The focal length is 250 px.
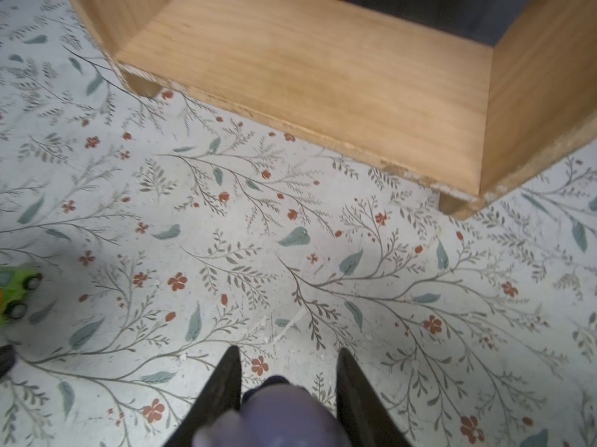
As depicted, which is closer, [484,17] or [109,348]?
[109,348]

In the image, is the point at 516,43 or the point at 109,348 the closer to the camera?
the point at 109,348

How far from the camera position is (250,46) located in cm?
26.6

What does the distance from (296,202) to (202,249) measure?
0.109 meters

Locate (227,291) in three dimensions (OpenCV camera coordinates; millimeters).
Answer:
(-68, 60, 239)

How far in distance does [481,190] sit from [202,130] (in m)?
0.297

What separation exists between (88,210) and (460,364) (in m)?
0.389

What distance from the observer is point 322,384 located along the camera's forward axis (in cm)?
21.7

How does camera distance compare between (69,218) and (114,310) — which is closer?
(114,310)

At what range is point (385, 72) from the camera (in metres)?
0.266

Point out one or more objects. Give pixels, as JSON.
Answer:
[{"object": "purple figurine", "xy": [278, 414]}]

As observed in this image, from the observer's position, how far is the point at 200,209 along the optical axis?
266 millimetres

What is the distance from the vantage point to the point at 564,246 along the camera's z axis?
0.922 ft

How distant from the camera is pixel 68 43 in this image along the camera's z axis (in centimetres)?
34.1

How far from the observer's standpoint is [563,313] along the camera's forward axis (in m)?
0.255

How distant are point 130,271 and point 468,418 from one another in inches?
12.70

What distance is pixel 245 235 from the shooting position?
0.259 meters

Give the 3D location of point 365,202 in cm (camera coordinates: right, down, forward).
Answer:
(7.3, -2.2, 28.3)
